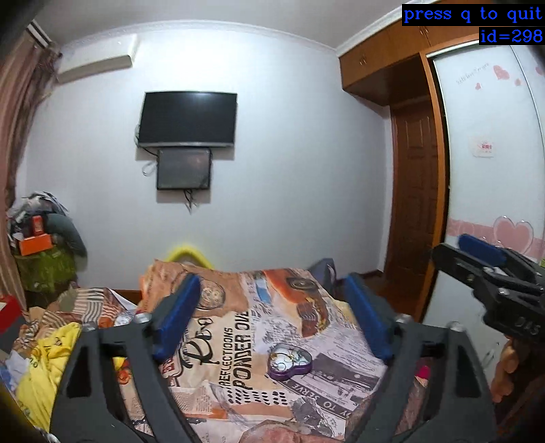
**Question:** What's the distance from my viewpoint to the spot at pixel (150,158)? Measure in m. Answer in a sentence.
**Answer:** It's 1.29 m away.

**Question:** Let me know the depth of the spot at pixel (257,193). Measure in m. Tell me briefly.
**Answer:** Roughly 1.61 m from the viewpoint.

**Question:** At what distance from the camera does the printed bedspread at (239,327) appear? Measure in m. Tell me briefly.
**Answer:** Depth: 0.52 m.

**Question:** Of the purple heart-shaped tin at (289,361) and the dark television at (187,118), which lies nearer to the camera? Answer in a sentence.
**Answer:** The purple heart-shaped tin is closer.

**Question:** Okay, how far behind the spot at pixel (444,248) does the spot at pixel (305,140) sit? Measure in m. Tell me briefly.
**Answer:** Close to 1.57 m.

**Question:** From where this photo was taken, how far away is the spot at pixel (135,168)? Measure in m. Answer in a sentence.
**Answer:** The camera is 1.26 m from the spot at pixel (135,168).

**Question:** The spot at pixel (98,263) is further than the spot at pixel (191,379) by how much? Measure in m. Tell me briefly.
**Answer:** Around 0.91 m, I think.

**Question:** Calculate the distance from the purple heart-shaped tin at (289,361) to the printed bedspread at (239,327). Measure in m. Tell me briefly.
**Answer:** roughly 0.18 m

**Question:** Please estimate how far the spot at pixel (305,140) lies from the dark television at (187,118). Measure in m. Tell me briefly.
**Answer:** Roughly 0.97 m in a straight line.

